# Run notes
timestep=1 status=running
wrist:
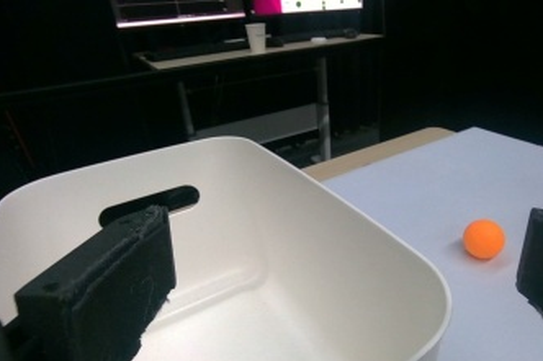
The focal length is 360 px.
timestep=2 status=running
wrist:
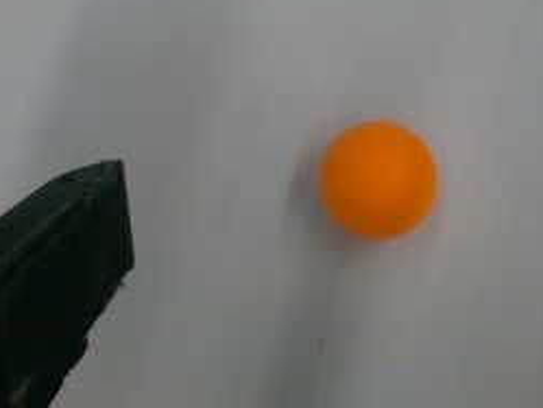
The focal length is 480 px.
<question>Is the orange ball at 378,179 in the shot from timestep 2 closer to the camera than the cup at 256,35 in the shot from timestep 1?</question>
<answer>Yes</answer>
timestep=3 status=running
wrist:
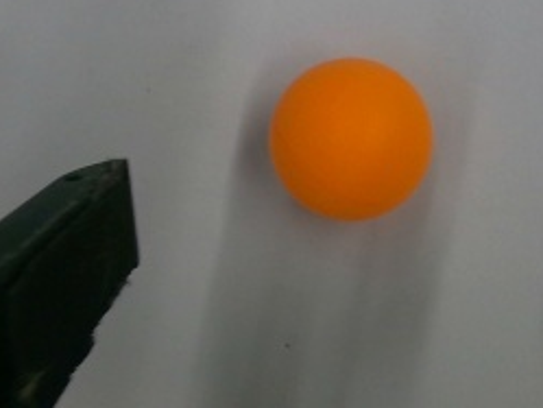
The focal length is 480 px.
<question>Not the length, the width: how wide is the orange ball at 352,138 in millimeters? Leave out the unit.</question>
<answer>40</answer>
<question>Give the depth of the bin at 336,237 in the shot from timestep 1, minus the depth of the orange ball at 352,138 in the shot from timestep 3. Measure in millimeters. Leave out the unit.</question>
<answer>116</answer>
